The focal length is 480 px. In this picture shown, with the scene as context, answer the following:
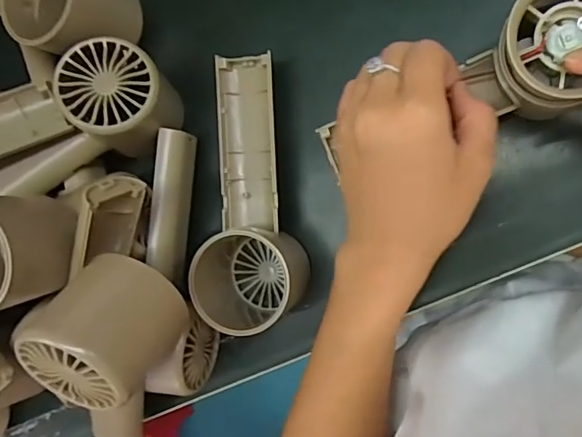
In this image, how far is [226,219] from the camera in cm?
29.6

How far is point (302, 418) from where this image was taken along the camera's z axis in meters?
0.29

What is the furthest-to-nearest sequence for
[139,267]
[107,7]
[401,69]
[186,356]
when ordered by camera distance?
[107,7]
[186,356]
[139,267]
[401,69]

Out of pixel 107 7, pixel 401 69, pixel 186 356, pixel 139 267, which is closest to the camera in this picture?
pixel 401 69

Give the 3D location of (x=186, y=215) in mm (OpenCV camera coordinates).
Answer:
(-64, -2, 317)

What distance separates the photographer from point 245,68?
0.30 m

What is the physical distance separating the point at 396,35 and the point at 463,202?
0.425 feet

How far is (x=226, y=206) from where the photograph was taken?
296 millimetres

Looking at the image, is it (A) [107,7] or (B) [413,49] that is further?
(A) [107,7]

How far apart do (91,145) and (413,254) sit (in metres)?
0.20

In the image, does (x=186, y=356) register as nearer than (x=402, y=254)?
No

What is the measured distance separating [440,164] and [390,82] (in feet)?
0.15

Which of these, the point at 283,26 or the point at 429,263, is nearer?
the point at 429,263

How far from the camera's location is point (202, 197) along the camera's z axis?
0.33 metres

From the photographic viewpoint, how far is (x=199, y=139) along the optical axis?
329 mm

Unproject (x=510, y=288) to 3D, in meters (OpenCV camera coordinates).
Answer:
(0.161, 0.052, 0.334)

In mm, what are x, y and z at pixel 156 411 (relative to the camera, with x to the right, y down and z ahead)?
(-87, 128, 335)

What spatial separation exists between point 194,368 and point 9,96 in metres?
0.18

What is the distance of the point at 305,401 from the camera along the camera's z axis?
0.956ft

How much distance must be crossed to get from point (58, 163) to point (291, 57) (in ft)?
0.50

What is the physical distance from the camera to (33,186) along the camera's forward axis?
0.992 ft

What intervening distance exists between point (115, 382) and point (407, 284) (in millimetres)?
141

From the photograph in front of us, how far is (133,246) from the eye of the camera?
0.29 metres
